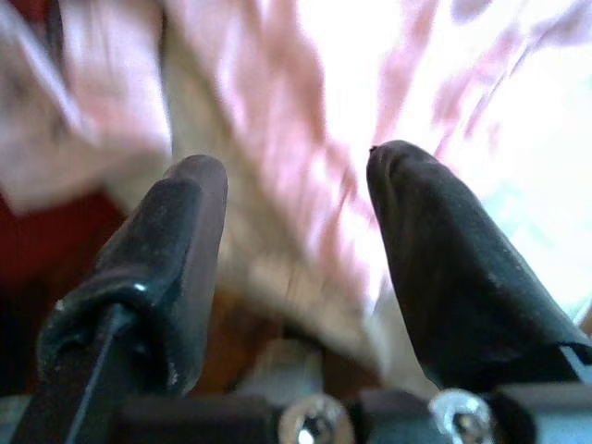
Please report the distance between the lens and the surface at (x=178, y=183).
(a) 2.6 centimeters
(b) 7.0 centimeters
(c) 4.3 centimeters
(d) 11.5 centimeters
b
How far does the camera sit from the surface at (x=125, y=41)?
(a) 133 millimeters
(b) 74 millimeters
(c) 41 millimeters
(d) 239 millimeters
d
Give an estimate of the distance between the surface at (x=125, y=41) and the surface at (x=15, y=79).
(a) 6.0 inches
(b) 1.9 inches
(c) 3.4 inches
c
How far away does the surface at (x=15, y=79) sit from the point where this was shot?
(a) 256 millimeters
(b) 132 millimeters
a
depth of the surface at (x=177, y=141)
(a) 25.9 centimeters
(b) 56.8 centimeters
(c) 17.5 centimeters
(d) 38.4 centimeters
a
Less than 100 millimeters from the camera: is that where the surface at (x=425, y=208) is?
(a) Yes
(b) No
a
